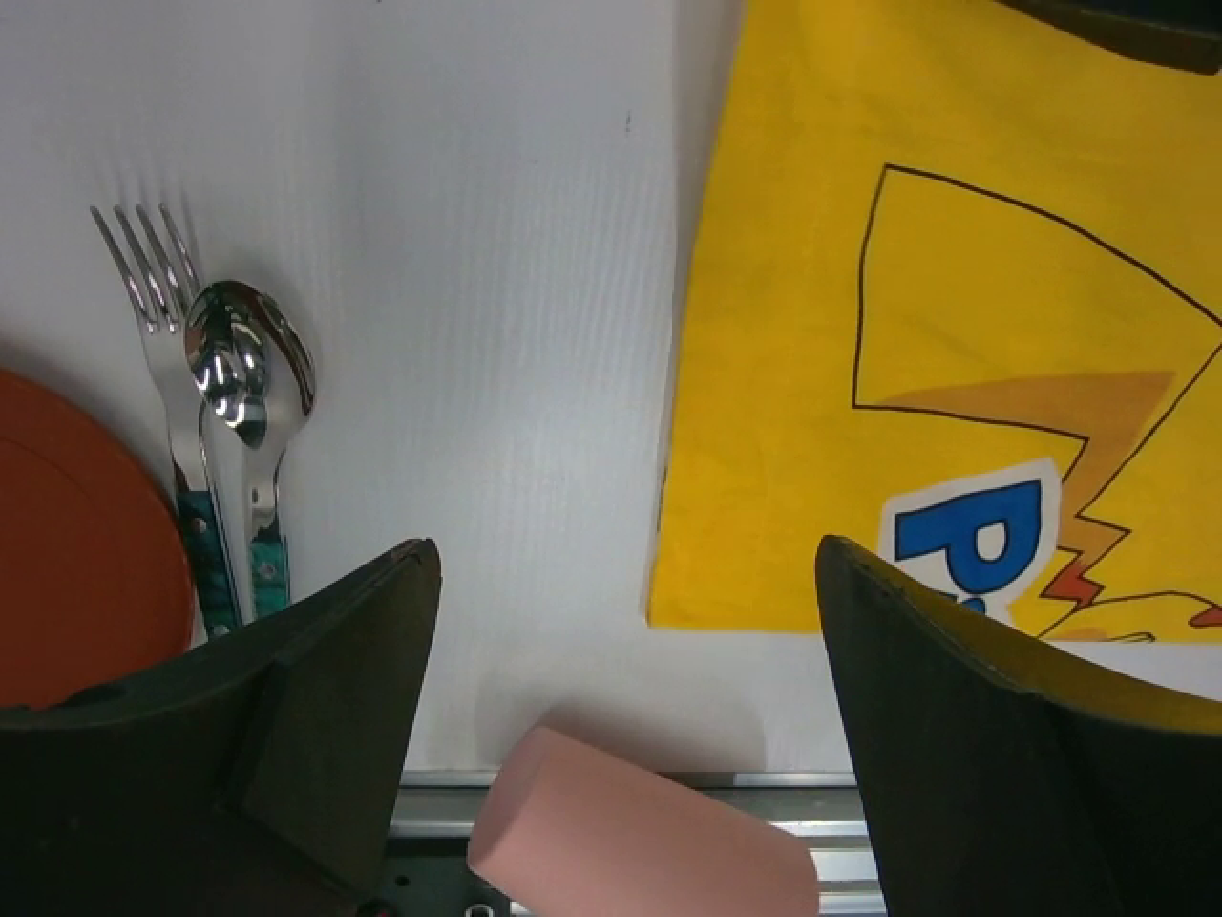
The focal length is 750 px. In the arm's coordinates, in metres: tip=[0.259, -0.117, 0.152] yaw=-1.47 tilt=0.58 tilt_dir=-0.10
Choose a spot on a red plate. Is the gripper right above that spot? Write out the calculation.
Red plate: at (96, 574)
Spot straight below the gripper: (582, 400)
Error right in the image ~ -0.189 m
Error up in the image ~ -0.062 m
Image right, in the arm's axes = (cos(yaw), sin(yaw)) = (cos(-1.47), sin(-1.47)) = (0.101, -0.995)
Image up, in the arm's axes = (-sin(yaw), cos(yaw)) = (0.995, 0.101)
Move = error right * image right + error up * image up = -0.189 * (0.101, -0.995) + (-0.062) * (0.995, 0.101) = (-0.081, 0.182) m
Target = tip + move = (0.259, -0.117) + (-0.081, 0.182) = (0.178, 0.065) m
Distance to move = sqrt((-0.081)**2 + 0.182**2) = 0.199 m
Lined up (within 0.02 m)? 0.199 >= 0.02, so no
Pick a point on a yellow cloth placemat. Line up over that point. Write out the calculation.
Yellow cloth placemat: at (951, 329)
Spot straight below the gripper: (582, 400)
Error right in the image ~ 0.140 m
Error up in the image ~ 0.024 m
Image right, in the arm's axes = (cos(yaw), sin(yaw)) = (cos(-1.47), sin(-1.47)) = (0.101, -0.995)
Image up, in the arm's axes = (-sin(yaw), cos(yaw)) = (0.995, 0.101)
Move = error right * image right + error up * image up = 0.140 * (0.101, -0.995) + 0.024 * (0.995, 0.101) = (0.038, -0.137) m
Target = tip + move = (0.259, -0.117) + (0.038, -0.137) = (0.297, -0.254) m
Distance to move = sqrt(0.038**2 + (-0.137)**2) = 0.142 m
Already lined up (within 0.02 m)? 0.142 >= 0.02, so no
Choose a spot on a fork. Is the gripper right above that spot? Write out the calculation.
Fork: at (163, 295)
Spot straight below the gripper: (582, 400)
Error right in the image ~ -0.144 m
Error up in the image ~ 0.042 m
Image right, in the arm's axes = (cos(yaw), sin(yaw)) = (cos(-1.47), sin(-1.47)) = (0.101, -0.995)
Image up, in the arm's axes = (-sin(yaw), cos(yaw)) = (0.995, 0.101)
Move = error right * image right + error up * image up = -0.144 * (0.101, -0.995) + 0.042 * (0.995, 0.101) = (0.027, 0.148) m
Target = tip + move = (0.259, -0.117) + (0.027, 0.148) = (0.286, 0.031) m
Distance to move = sqrt(0.027**2 + 0.148**2) = 0.150 m
Lined up (within 0.02 m)? 0.150 >= 0.02, so no
